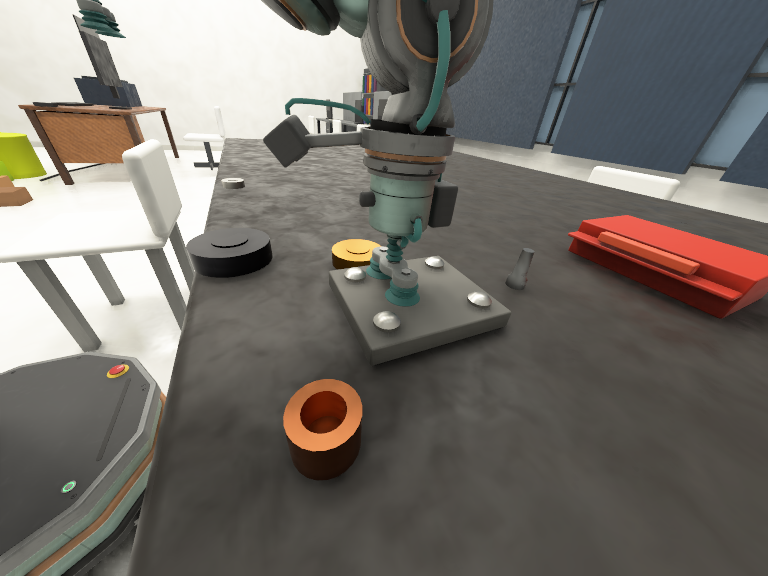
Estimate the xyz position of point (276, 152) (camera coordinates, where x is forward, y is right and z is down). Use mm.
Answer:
(184, -73, -92)

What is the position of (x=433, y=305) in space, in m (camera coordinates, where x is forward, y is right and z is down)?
(0.244, 0.045, 0.016)

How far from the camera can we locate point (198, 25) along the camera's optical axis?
15.414 ft

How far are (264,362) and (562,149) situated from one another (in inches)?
198.68

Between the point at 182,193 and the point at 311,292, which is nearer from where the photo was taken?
the point at 311,292

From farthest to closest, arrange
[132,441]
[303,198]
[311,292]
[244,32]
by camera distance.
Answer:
1. [244,32]
2. [132,441]
3. [303,198]
4. [311,292]

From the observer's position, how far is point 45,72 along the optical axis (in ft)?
14.076

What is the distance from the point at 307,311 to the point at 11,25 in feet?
24.972

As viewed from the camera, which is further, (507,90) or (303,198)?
(507,90)

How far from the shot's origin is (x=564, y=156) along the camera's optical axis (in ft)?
13.527

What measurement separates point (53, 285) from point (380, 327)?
140.6 cm

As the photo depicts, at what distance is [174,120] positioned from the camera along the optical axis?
519.2cm

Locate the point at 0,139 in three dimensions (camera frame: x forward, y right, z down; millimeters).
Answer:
(2864, -4083, -1581)

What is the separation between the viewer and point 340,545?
0.119 meters

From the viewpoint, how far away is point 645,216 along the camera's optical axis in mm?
643

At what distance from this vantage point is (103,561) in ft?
2.059

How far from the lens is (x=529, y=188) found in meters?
0.828

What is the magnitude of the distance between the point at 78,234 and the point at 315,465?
1.444 metres

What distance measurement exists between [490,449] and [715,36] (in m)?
4.602

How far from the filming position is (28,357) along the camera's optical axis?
3.540ft

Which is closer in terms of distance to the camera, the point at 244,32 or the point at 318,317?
the point at 318,317

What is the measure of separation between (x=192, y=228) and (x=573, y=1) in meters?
5.338

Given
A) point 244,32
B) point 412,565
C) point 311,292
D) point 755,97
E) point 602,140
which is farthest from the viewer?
point 244,32
